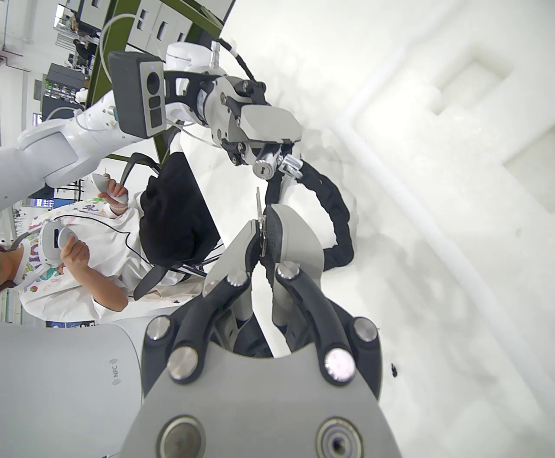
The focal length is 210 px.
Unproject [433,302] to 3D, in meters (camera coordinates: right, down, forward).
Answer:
(0.165, 0.078, 0.196)

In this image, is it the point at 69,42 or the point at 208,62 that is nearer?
the point at 208,62

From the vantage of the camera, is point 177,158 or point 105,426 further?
point 177,158

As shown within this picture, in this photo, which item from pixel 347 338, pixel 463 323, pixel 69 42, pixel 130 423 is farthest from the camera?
pixel 69 42

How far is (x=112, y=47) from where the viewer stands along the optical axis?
61.1 centimetres

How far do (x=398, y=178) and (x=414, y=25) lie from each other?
175mm

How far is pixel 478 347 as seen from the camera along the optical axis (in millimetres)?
169

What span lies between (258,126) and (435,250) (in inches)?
7.10

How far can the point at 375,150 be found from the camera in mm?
196

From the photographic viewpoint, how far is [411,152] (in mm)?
177

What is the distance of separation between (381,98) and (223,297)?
0.226m

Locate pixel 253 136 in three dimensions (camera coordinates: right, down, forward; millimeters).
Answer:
(-13, -72, 172)

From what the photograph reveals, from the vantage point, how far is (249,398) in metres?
0.052

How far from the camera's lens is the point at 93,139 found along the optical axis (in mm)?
311

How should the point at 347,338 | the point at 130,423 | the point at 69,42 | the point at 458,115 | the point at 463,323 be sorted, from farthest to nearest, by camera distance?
the point at 69,42 > the point at 130,423 > the point at 463,323 > the point at 458,115 > the point at 347,338

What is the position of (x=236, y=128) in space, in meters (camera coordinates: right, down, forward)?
(-0.034, -0.100, 0.217)

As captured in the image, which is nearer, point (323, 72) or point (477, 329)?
point (477, 329)

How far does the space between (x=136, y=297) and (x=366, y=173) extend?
0.812 m

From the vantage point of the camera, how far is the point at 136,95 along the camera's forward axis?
0.169m

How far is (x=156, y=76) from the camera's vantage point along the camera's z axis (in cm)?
17.6

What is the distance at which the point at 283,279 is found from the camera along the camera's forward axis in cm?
8.3

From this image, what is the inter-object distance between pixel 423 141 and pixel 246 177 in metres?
0.288

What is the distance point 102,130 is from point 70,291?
2.000 ft
